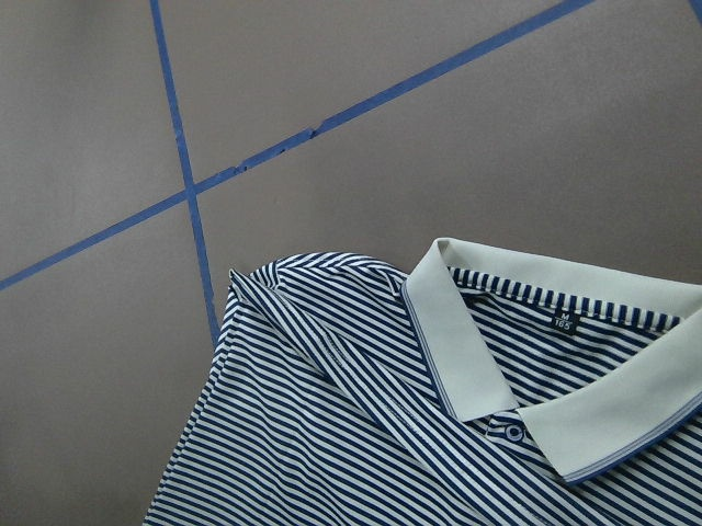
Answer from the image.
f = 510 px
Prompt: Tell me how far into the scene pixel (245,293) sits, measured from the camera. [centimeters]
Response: 38 cm

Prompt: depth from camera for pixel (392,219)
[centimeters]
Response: 37 cm

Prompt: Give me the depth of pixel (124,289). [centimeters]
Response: 46 cm

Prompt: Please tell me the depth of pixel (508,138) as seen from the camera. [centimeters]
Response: 34 cm

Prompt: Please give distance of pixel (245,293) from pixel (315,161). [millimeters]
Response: 117 mm

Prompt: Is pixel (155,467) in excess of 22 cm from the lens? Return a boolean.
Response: True

